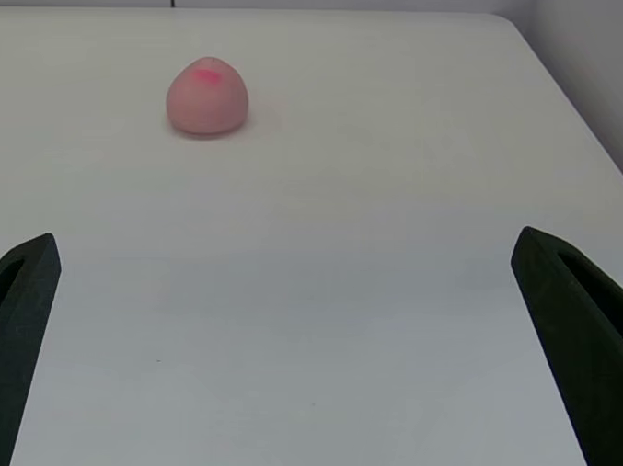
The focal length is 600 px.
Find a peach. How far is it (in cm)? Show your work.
Position in the image: (207, 96)
Opposite edges: (167, 97), (248, 97)
Span in pixels = 248 - 167 = 81 px
True span: about 6.5 cm
Distance from the camera = focal length * true span / span in pixels = 600 * 6.5 / 81 = 48.1 cm
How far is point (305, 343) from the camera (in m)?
0.322
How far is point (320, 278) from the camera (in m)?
0.358
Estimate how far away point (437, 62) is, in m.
0.571
